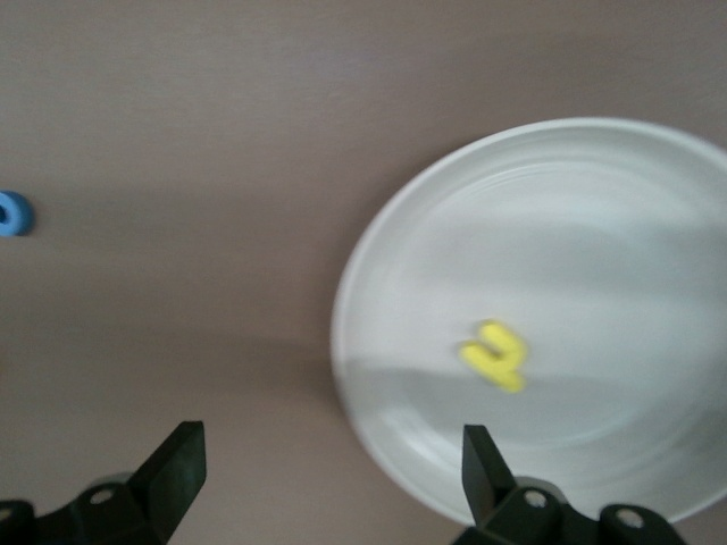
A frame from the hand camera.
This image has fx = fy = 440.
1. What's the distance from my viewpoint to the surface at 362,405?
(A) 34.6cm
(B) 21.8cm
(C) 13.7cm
(B)
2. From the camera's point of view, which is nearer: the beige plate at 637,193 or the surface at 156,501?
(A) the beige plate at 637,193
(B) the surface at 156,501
(B)
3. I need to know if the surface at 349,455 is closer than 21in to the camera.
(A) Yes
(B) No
(A)
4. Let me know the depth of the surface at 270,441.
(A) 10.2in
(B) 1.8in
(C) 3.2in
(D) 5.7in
(A)
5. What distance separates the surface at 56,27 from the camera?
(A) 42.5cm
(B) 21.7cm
(B)
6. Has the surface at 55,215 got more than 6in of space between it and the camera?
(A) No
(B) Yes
(B)
